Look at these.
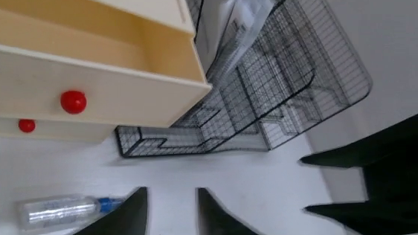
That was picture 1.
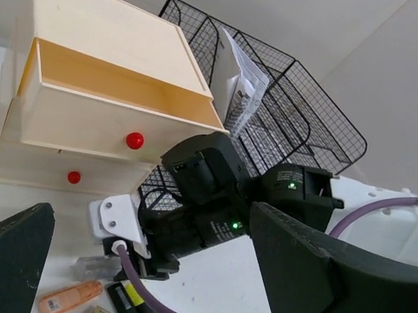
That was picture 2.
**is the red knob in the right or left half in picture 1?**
left

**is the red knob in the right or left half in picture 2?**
left

